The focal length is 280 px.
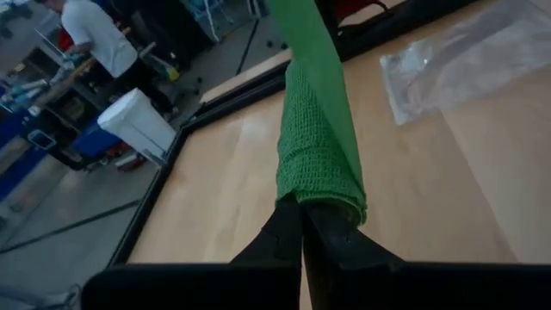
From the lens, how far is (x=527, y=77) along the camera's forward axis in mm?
268

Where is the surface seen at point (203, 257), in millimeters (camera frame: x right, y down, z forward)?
(-92, 125, 349)

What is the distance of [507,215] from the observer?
0.669 feet

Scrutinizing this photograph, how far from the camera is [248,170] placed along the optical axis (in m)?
0.421

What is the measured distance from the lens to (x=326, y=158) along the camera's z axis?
0.347ft

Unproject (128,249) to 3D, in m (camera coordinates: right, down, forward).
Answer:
(-0.240, 0.148, 0.446)

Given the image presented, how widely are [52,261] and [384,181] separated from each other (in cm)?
317.0

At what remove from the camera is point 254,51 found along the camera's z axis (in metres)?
3.234

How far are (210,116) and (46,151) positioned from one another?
12.280 ft

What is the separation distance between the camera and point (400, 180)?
0.270 meters

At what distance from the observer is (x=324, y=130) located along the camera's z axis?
0.114 m

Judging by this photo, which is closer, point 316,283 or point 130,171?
point 316,283

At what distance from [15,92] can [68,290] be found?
2330mm

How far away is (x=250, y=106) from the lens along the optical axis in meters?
0.561

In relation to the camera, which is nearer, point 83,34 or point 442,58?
point 442,58

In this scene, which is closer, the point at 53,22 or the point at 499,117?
the point at 499,117

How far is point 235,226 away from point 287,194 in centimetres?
27.2

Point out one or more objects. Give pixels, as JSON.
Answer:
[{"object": "strip", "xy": [314, 78]}]
